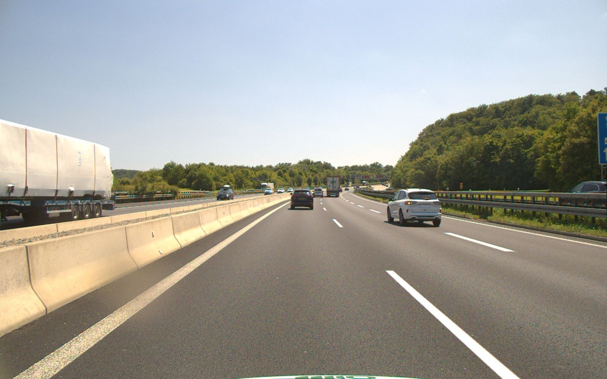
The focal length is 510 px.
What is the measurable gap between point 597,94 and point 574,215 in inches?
2094

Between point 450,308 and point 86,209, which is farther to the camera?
point 86,209

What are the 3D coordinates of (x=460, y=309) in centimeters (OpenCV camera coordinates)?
(199, 154, 671)

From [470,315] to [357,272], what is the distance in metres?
3.49

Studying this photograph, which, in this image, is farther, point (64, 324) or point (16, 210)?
point (16, 210)

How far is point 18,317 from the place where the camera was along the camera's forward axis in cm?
551

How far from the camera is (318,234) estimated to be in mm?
17920

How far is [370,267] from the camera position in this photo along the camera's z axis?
1009 centimetres

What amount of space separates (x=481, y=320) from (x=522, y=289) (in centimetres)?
225

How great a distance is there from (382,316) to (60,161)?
21.3 m

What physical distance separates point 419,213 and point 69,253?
16.7 m

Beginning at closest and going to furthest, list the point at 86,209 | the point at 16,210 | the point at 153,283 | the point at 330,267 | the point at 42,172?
the point at 153,283 → the point at 330,267 → the point at 16,210 → the point at 42,172 → the point at 86,209

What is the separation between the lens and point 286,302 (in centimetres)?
696

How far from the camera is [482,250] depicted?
13.7 metres

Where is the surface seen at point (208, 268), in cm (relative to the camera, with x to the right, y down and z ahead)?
(-194, 152, 992)

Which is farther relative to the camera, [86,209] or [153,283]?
[86,209]

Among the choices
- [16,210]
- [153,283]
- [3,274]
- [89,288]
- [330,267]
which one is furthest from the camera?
[16,210]

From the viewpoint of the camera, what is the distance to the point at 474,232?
64.0 ft

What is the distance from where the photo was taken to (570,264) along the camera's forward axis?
36.0ft

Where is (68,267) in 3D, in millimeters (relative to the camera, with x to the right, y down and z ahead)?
(-3328, 1080, 7086)

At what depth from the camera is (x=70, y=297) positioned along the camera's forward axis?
676 centimetres

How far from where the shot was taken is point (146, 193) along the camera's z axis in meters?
59.9

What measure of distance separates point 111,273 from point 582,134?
2516 inches
